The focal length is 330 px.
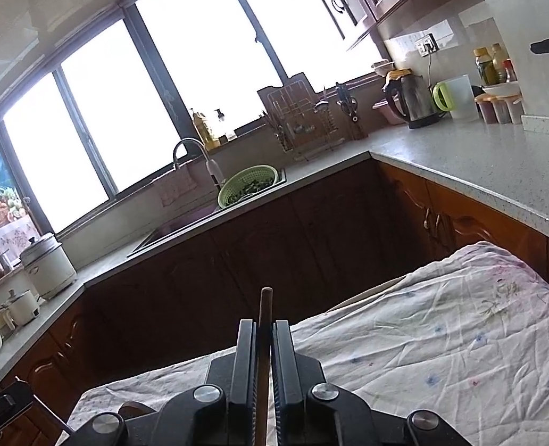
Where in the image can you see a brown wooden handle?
[265, 305]

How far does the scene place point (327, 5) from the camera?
150.5cm

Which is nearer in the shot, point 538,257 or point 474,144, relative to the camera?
point 538,257

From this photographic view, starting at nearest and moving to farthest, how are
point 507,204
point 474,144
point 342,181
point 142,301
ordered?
point 507,204 → point 474,144 → point 342,181 → point 142,301

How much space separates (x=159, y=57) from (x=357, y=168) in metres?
1.461

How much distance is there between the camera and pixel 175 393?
0.430 meters

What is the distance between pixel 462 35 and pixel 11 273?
2.544 meters

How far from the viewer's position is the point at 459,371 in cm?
26.9

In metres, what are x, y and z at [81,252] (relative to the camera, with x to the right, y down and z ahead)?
(-1.332, 0.188, 1.983)

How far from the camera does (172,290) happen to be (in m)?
1.389

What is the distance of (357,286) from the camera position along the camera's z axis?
138.2 cm

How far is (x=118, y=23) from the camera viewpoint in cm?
172.9

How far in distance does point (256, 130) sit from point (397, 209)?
907mm

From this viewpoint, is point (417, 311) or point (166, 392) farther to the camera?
point (166, 392)

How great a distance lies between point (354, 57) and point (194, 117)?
102.7cm

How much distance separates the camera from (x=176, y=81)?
186.4 cm

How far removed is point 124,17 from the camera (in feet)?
5.542

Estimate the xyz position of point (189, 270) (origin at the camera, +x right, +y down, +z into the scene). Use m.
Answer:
(-0.363, 0.200, 1.362)
